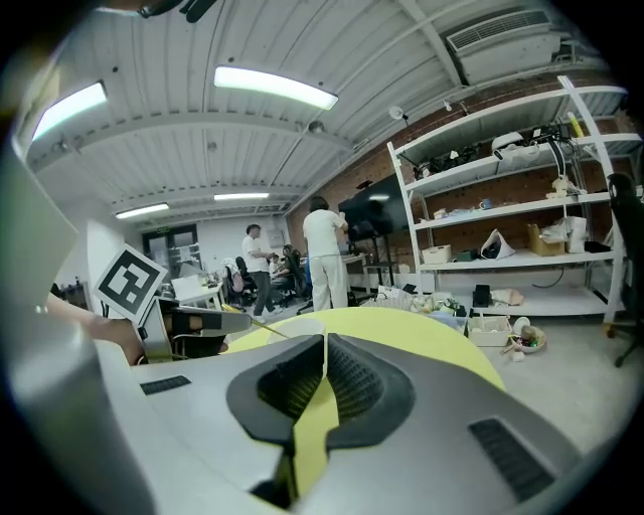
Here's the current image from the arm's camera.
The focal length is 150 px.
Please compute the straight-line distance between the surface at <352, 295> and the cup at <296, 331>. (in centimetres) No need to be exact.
220 cm
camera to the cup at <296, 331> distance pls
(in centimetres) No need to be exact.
26 cm
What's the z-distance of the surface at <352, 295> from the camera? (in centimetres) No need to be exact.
235 cm
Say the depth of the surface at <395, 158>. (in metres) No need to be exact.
1.49 m
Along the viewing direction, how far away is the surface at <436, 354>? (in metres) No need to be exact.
0.23 m
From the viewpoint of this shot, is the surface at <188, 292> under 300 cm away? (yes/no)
yes
